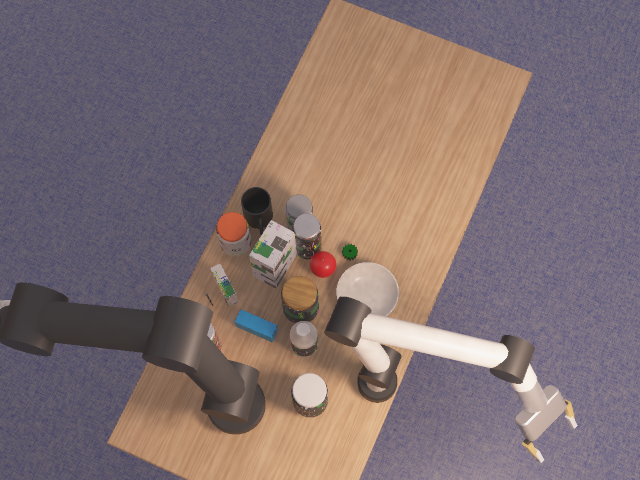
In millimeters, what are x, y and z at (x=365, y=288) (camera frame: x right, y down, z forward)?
(108, 115, 2652)

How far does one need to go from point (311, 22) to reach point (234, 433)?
1725mm

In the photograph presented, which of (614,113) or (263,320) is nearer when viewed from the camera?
(263,320)

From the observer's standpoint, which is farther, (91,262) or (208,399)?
(91,262)

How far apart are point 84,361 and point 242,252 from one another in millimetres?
970

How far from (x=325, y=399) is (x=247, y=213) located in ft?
1.57

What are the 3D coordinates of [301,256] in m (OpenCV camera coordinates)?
(-0.044, 0.039, 2.666)

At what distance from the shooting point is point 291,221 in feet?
8.65

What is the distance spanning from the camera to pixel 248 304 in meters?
2.65

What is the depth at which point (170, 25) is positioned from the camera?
3783 mm

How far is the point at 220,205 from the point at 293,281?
1.08 m

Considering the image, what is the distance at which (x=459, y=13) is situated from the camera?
3787 mm

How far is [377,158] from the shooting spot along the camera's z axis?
108.92 inches

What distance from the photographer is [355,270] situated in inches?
104.24

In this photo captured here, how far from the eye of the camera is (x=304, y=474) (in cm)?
251.4

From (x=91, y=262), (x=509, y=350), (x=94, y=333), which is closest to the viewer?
(x=94, y=333)

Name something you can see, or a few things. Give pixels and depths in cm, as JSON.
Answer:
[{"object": "block", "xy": [256, 325], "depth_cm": 258.2}, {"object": "jar", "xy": [309, 395], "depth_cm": 245.2}]

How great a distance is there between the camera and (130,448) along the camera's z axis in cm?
253.7
